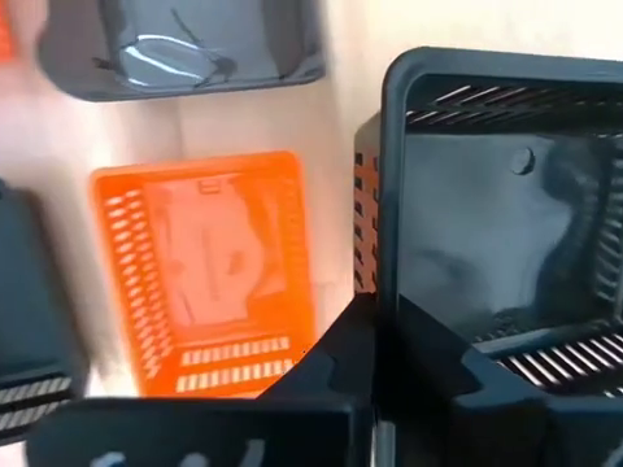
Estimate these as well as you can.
<question>Suppose you drive the end effector forward by 8.2 centimetres. Would you still come up short of the orange basket at pixel [204, 227]?</question>
<answer>yes</answer>
<question>How far to the left or right of where the gripper is pointing is the black basket at pixel [7, 357]? Give it in centimeters. Answer in a sentence.</question>
<answer>The side offset from the fingertips to the black basket at pixel [7, 357] works out to 24.1 centimetres to the left.</answer>
<question>Going by the picture from the wrist, should the gripper shift up or shift down to point at the black basket at pixel [7, 357]? Answer in a sentence.</question>
<answer>For the jaws to point directly at the black basket at pixel [7, 357], the camera frame direction is down.</answer>
<question>Tell me the sideways offset of the orange basket at pixel [204, 227] relative to the end effector. Give it in centimeters. Answer in a sentence.</question>
<answer>To be in line with the orange basket at pixel [204, 227], the fingertips should slide 10.8 centimetres to the left.</answer>
